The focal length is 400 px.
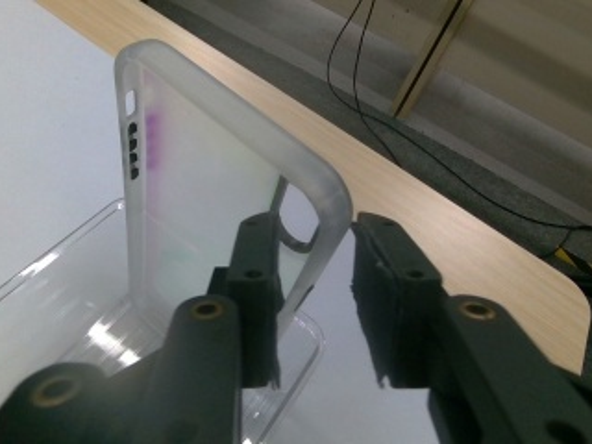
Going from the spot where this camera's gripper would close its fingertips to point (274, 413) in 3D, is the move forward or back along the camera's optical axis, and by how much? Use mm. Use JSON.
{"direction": "forward", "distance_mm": 83}

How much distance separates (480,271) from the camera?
31.0cm

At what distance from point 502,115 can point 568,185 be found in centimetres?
34.5

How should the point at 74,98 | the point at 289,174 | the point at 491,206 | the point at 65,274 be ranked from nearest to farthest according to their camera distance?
the point at 289,174 < the point at 65,274 < the point at 74,98 < the point at 491,206

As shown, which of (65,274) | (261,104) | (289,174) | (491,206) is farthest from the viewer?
(491,206)

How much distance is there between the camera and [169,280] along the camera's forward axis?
178 mm

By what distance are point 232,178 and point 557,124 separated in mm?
1421

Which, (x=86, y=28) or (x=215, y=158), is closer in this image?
(x=215, y=158)

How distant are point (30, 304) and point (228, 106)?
0.180 m

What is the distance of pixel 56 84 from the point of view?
11.16 inches

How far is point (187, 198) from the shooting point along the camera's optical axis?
119mm

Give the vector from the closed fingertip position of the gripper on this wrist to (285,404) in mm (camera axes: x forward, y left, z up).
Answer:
(86, 10, -84)

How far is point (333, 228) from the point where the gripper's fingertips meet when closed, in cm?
3.4

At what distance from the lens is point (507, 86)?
1.233 meters

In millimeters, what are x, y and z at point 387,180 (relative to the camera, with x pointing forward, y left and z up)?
(345, -77, 35)

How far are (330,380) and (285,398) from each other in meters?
0.026

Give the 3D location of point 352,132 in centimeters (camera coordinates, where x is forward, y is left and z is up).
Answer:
(145.7, -20.1, 32.3)

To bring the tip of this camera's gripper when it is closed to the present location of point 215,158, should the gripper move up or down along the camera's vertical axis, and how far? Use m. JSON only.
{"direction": "up", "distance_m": 0.021}

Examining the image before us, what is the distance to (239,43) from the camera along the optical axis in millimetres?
1603

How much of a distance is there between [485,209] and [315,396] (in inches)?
53.25

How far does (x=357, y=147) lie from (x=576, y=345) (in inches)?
8.74

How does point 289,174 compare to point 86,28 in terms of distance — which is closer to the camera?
point 289,174

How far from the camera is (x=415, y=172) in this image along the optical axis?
141.4 cm

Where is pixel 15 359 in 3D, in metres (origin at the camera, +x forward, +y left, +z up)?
(0.181, 0.130, -0.064)

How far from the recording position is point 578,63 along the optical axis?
3.630 ft

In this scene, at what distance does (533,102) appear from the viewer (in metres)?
1.226

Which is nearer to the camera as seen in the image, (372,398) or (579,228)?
(372,398)
